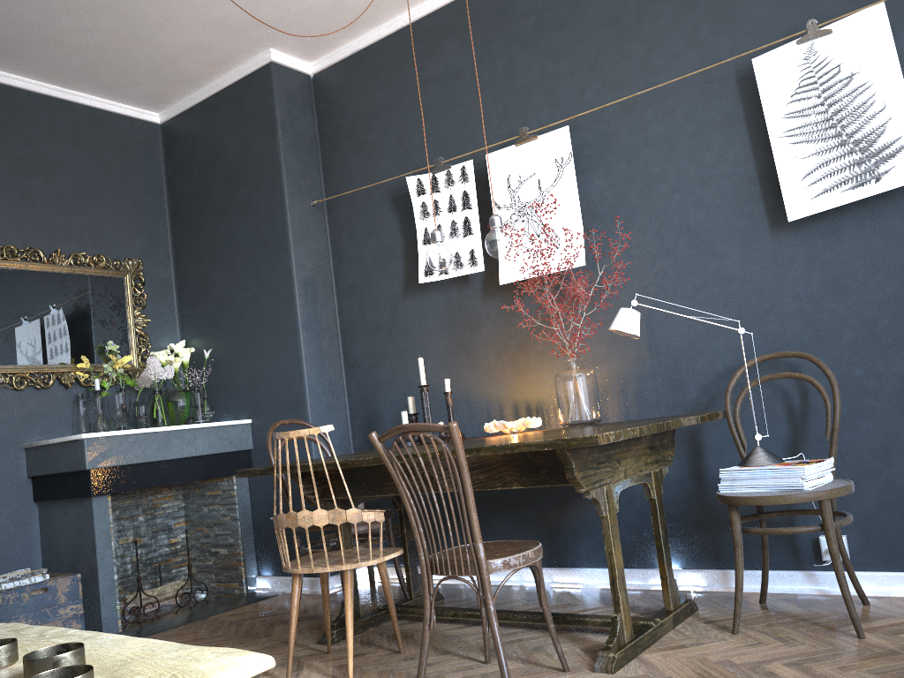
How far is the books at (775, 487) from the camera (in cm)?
270.9
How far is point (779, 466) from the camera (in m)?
2.704
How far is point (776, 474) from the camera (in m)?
2.706
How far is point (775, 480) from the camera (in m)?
2.709
